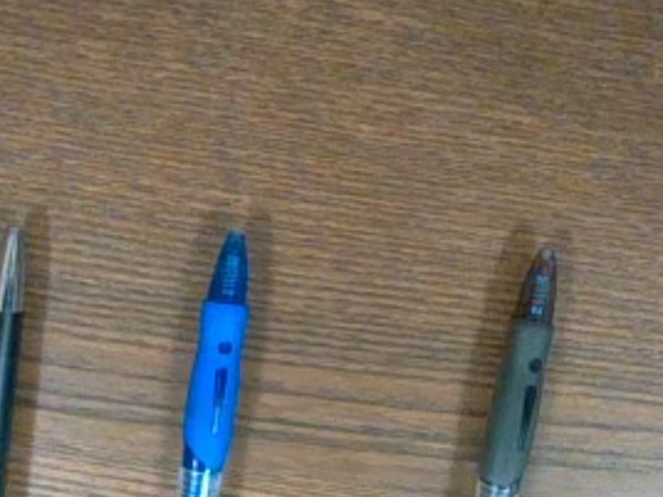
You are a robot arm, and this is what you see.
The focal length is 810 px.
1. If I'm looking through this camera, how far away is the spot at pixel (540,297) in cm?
about 19.1 cm
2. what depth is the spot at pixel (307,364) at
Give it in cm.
about 20.0 cm
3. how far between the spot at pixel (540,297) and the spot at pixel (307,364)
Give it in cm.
about 5.9 cm
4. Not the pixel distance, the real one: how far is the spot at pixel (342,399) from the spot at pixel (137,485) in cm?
about 5.6 cm
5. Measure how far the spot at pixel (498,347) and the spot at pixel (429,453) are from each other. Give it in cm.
about 3.2 cm
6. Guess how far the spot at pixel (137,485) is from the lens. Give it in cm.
about 20.2 cm
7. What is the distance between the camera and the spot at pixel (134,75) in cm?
about 19.5 cm
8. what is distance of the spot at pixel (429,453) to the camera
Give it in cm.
about 20.2 cm
